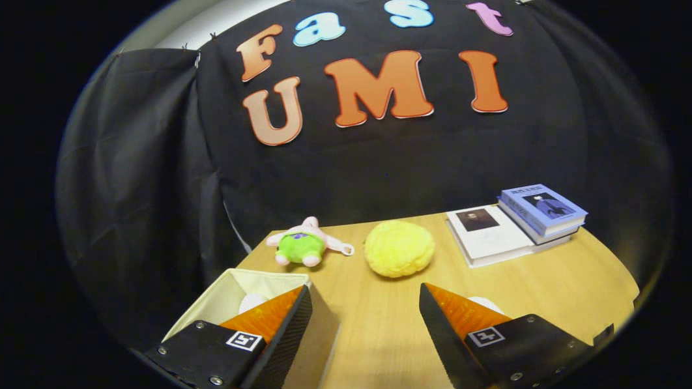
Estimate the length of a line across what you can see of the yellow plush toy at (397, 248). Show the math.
Real span: about 15.6 cm
Edge pixels: (364, 248), (434, 248)
Span in the image = 434 - 364 = 70 px
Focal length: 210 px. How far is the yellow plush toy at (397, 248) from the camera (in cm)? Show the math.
Distance from the camera = focal length * real span / span in the image = 210 * 15.6 / 70 = 46.8 cm
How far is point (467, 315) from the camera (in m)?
0.091
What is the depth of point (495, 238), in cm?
45.6
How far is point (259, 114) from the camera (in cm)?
78.8
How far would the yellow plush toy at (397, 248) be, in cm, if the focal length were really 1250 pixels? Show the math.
Distance from the camera = focal length * real span / span in the image = 1250 * 15.6 / 70 = 278.6 cm
